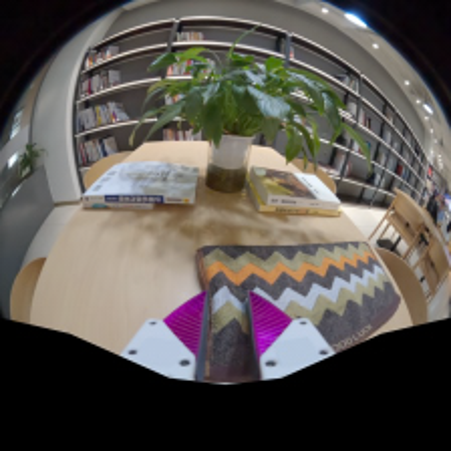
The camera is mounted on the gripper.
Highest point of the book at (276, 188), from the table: 44 millimeters
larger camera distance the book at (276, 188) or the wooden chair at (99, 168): The wooden chair
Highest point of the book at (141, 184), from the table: 39 millimeters
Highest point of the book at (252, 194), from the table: 17 millimeters
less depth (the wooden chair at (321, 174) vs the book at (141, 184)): The book
